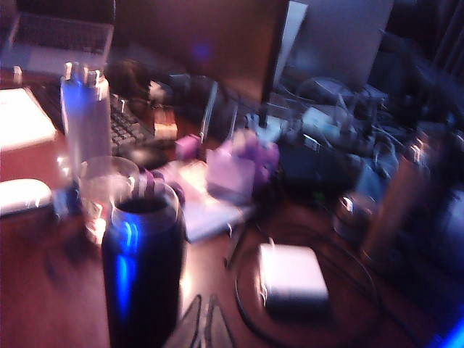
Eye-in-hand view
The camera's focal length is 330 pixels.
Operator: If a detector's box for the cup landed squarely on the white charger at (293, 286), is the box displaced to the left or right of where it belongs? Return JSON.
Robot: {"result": "right"}
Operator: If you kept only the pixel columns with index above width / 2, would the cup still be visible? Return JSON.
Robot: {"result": "no"}
